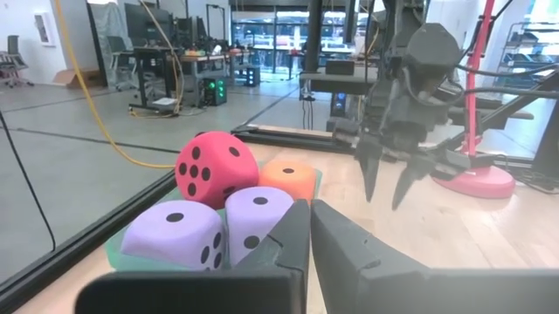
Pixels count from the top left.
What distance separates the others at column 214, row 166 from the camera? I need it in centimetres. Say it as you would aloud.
Thirty-four centimetres
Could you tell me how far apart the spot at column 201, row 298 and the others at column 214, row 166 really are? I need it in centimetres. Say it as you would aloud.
Thirty-two centimetres
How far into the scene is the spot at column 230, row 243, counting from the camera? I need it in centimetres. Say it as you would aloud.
Thirty centimetres
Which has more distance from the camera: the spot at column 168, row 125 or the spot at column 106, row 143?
The spot at column 168, row 125
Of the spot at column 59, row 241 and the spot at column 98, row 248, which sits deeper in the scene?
The spot at column 59, row 241
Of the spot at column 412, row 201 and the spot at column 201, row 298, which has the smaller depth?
The spot at column 201, row 298
